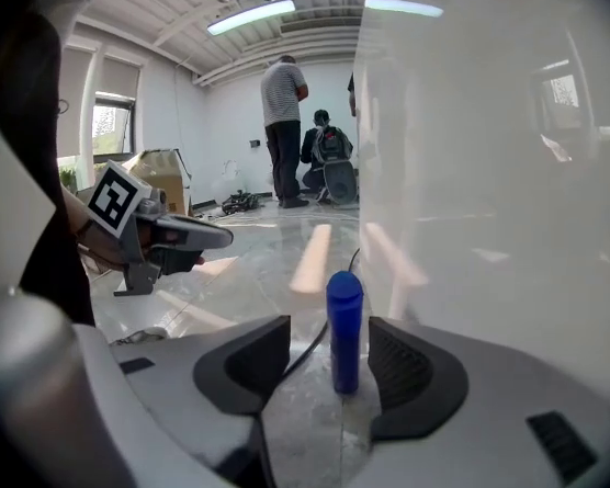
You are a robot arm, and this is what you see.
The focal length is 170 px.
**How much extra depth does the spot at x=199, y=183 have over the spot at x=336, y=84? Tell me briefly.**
The spot at x=199, y=183 is farther by 0.70 metres.

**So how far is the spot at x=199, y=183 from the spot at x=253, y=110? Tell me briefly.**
My estimate is 1.69 metres.

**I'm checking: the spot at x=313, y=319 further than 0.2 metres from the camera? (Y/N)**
Y.

